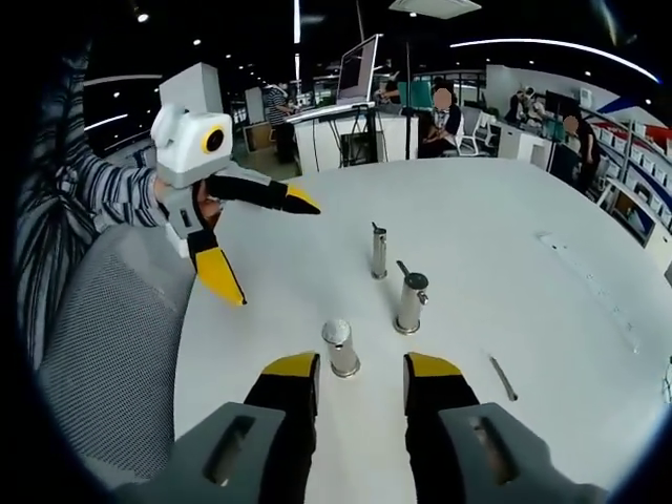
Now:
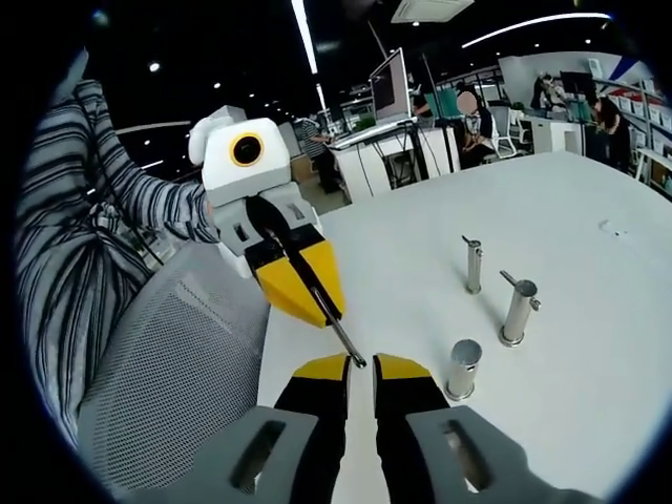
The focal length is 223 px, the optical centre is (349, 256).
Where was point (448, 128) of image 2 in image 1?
[413, 118]
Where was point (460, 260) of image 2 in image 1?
[370, 246]
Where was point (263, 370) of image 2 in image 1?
[183, 330]
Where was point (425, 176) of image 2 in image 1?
[376, 160]
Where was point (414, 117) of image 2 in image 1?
[372, 102]
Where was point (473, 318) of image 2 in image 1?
[373, 303]
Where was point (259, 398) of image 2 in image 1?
[179, 356]
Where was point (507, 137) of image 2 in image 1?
[472, 137]
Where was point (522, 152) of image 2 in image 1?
[485, 154]
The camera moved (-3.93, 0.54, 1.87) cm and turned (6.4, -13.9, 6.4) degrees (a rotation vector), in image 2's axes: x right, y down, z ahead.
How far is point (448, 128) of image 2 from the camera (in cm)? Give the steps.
Match in image 1: (413, 118)
Lens distortion: too large to triangulate
Depth by eye ≈ 170.7 cm
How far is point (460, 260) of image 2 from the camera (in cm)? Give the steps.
Match in image 1: (370, 246)
Lens distortion: too large to triangulate
Depth by eye ≈ 27.0 cm
